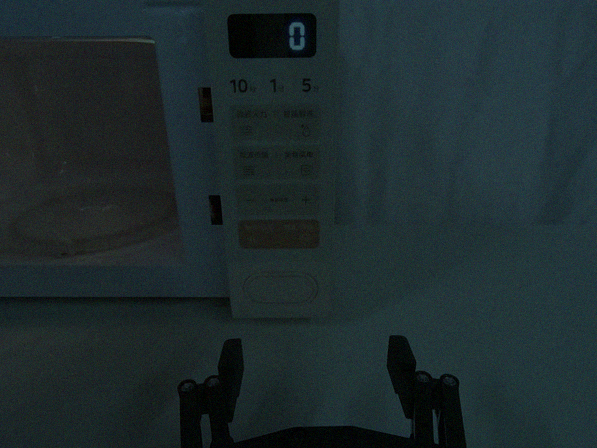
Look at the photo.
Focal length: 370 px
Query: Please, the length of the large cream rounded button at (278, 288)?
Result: approximately 5.8 cm
